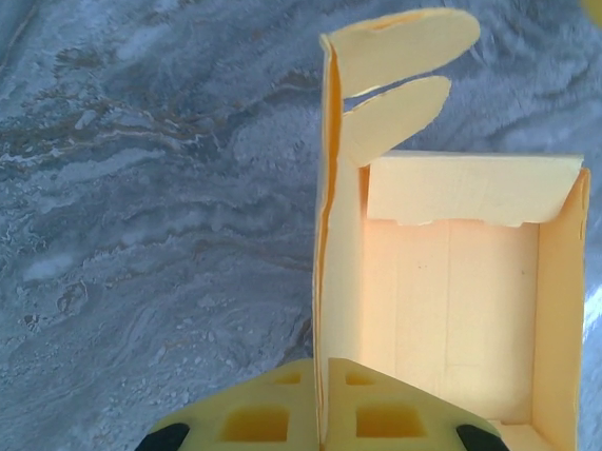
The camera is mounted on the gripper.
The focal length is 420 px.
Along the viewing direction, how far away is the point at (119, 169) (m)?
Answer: ~0.267 meters.
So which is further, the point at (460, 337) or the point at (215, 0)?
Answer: The point at (215, 0).
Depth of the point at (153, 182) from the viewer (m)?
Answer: ~0.264 meters.
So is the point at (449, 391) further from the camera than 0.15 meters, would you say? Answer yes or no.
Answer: Yes.
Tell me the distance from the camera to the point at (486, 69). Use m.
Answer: ~0.255 meters.
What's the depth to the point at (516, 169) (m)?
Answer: ~0.186 meters.
